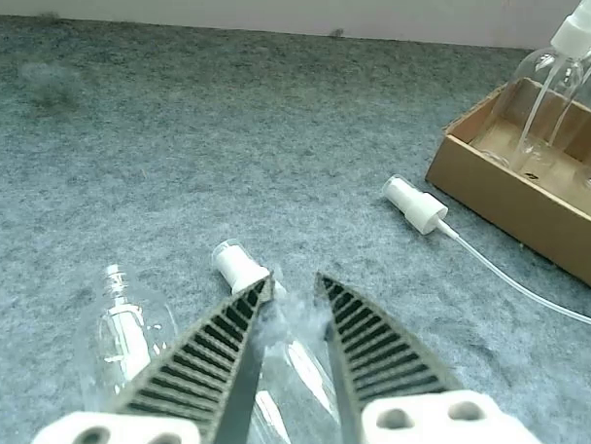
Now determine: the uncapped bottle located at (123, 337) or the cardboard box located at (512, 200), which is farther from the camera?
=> The cardboard box
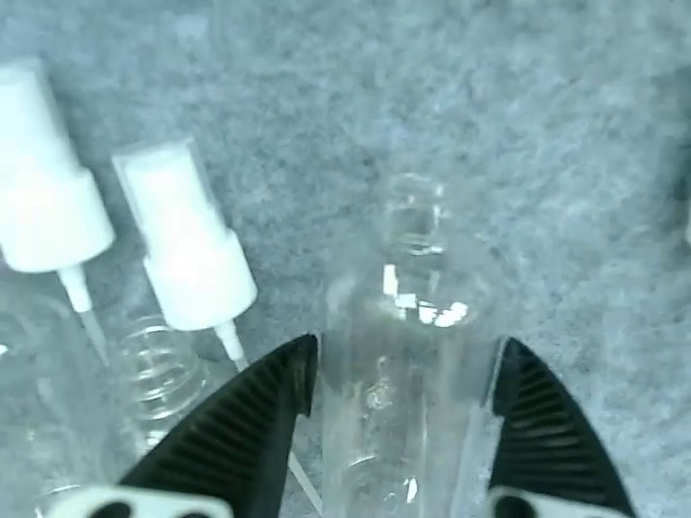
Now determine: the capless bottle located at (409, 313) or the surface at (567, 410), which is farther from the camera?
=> The capless bottle located at (409, 313)
